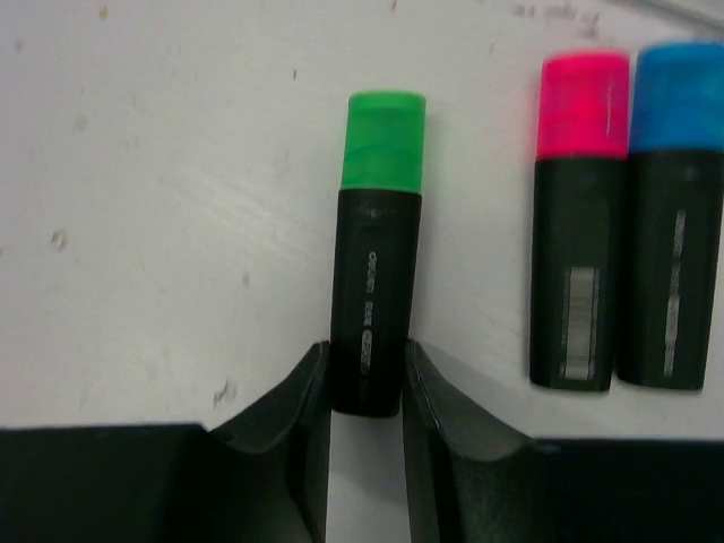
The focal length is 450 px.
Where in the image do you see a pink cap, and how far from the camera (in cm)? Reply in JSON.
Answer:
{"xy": [583, 102], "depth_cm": 13.4}

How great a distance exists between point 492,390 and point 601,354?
0.04 metres

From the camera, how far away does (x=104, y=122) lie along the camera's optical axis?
0.561ft

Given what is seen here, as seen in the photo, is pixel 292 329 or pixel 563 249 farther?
pixel 292 329

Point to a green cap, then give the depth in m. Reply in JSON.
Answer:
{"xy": [385, 138], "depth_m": 0.136}

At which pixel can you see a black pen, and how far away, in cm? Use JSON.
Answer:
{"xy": [370, 294], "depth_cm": 13.6}

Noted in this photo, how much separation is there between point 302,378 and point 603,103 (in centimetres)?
11.9

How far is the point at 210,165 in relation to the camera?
0.540 feet

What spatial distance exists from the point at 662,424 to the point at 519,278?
0.07 meters

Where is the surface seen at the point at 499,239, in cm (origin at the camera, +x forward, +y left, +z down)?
(15.1, -4.3, -1.3)

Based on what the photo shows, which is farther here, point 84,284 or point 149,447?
point 84,284

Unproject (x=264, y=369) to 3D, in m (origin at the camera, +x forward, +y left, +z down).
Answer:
(0.159, 0.038, 0.032)

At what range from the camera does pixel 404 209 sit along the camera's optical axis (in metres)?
0.14

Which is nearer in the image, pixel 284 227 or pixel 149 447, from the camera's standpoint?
pixel 149 447

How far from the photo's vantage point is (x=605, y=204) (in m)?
0.13

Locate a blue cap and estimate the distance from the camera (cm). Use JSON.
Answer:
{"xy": [679, 95], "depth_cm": 13.1}

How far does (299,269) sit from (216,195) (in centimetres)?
4.2

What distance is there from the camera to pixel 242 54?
0.17 metres

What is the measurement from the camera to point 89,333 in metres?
0.17

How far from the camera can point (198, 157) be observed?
16.5 centimetres

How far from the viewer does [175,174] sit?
0.546ft
